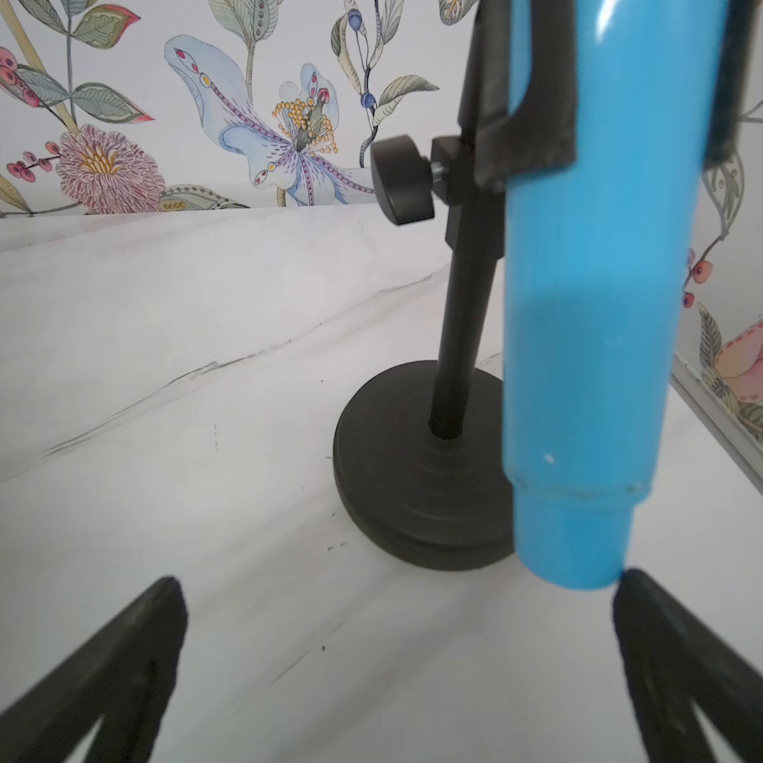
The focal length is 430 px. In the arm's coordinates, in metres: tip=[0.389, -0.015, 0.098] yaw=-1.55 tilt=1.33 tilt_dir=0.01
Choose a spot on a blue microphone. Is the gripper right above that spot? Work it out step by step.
Blue microphone: at (587, 330)
Spot straight below the gripper: (386, 718)
Error right in the image ~ 0.033 m
Error up in the image ~ 0.023 m
Image right, in the arm's axes = (cos(yaw), sin(yaw)) = (cos(-1.55), sin(-1.55)) = (0.021, -1.000)
Image up, in the arm's axes = (-sin(yaw), cos(yaw)) = (1.000, 0.021)
Move = error right * image right + error up * image up = 0.033 * (0.021, -1.000) + 0.023 * (1.000, 0.021) = (0.024, -0.033) m
New position = tip + move = (0.389, -0.015) + (0.024, -0.033) = (0.413, -0.048) m
Distance to move = sqrt(0.024**2 + (-0.033)**2) = 0.041 m
Lined up (within 0.02 m)? 0.041 >= 0.02, so no
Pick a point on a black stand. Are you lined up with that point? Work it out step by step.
Black stand: at (416, 489)
Spot straight below the gripper: (386, 718)
Error right in the image ~ 0.013 m
Error up in the image ~ 0.075 m
Image right, in the arm's axes = (cos(yaw), sin(yaw)) = (cos(-1.55), sin(-1.55)) = (0.021, -1.000)
Image up, in the arm's axes = (-sin(yaw), cos(yaw)) = (1.000, 0.021)
Move = error right * image right + error up * image up = 0.013 * (0.021, -1.000) + 0.075 * (1.000, 0.021) = (0.075, -0.011) m
New position = tip + move = (0.389, -0.015) + (0.075, -0.011) = (0.464, -0.026) m
Distance to move = sqrt(0.075**2 + (-0.011)**2) = 0.076 m
Lined up (within 0.02 m)? 0.076 >= 0.02, so no
